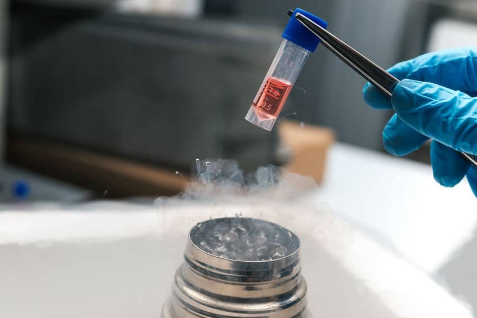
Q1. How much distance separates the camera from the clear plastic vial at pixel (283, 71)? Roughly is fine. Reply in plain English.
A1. About 289 mm.

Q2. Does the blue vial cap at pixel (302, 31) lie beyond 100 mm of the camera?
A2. Yes

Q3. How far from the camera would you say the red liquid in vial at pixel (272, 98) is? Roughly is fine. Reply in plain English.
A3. The camera is 282 mm from the red liquid in vial at pixel (272, 98).

